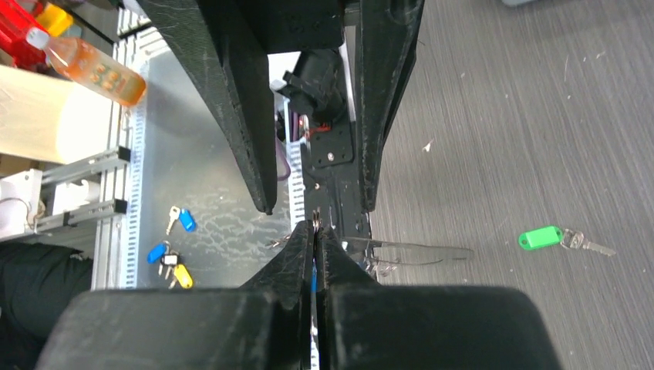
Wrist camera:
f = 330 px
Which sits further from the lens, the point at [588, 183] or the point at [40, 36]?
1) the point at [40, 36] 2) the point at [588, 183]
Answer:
1
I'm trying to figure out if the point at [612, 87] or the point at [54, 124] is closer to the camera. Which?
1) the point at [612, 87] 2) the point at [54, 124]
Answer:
1
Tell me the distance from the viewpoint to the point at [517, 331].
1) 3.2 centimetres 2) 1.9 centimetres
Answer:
1
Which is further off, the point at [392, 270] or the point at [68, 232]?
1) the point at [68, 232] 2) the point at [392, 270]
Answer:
1
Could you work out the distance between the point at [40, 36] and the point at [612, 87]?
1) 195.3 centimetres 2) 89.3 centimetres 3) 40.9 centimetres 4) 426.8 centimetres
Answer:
2
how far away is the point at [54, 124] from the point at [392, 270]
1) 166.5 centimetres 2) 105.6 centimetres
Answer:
1
